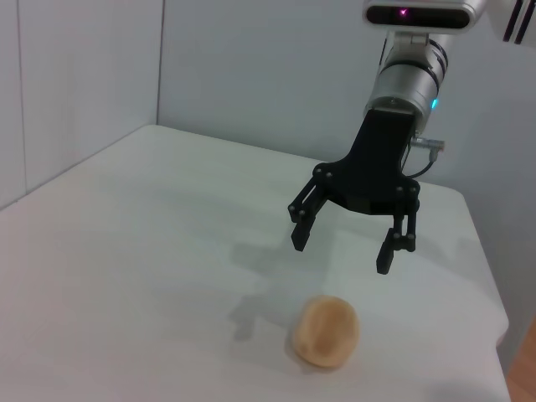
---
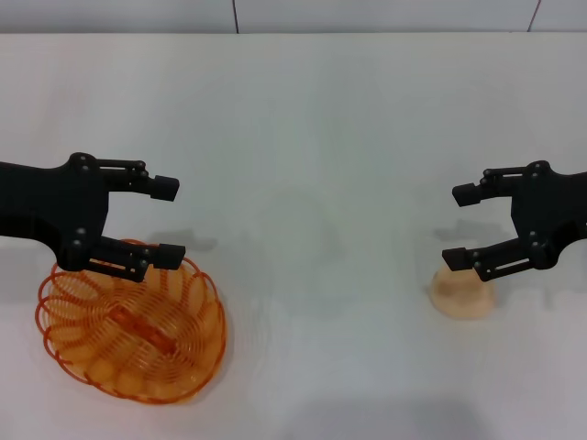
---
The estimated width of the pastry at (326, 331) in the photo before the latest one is 5.5 cm.
